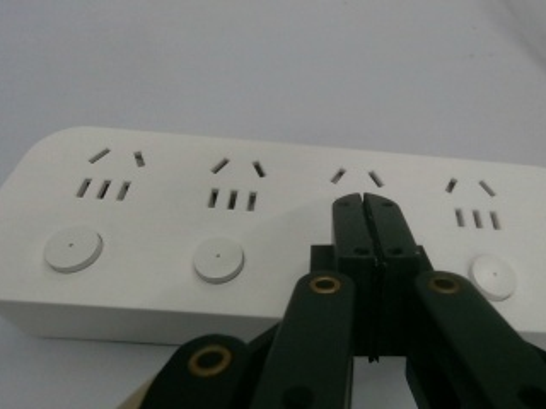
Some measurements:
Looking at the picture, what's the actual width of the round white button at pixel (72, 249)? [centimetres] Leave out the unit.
1.5

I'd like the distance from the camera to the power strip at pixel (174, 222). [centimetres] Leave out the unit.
11.6

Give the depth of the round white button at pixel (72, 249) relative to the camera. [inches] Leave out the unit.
4.1

